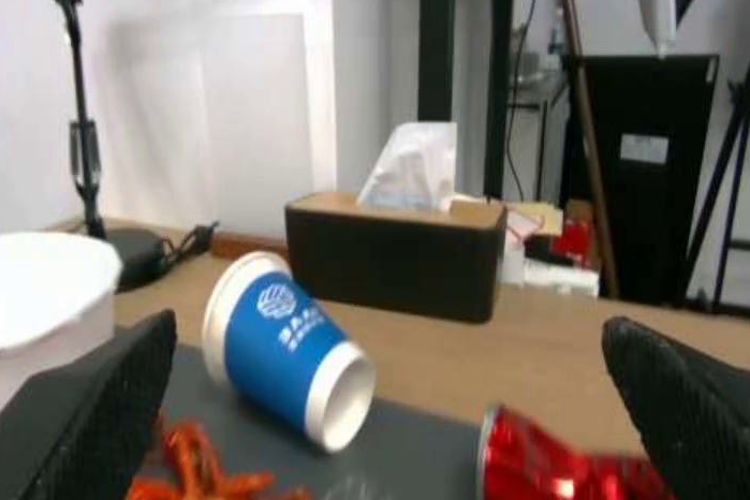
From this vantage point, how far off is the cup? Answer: 0.360 metres.
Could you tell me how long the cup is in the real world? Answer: 0.133 metres.
